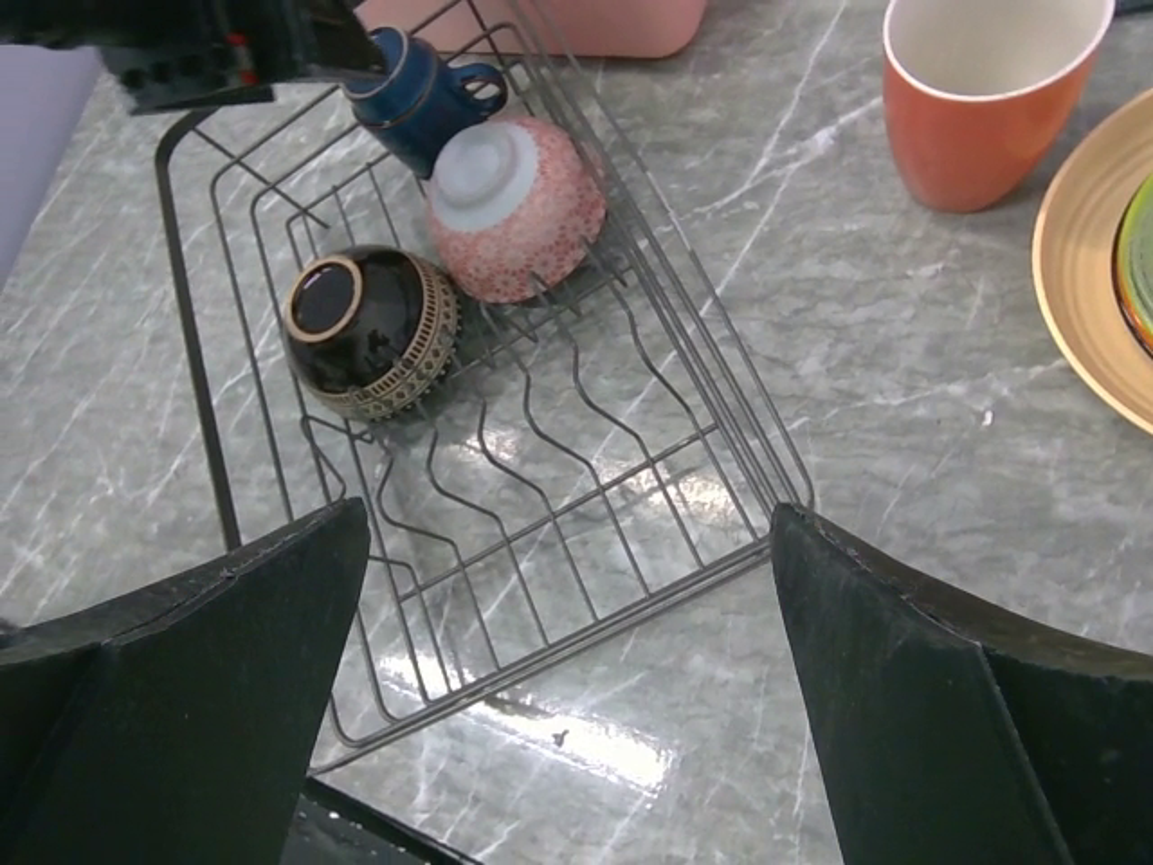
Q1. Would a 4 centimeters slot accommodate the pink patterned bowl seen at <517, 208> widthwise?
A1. No

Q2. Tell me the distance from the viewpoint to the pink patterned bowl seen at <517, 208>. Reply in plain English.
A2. In this image, the depth of the pink patterned bowl seen at <517, 208> is roughly 385 millimeters.

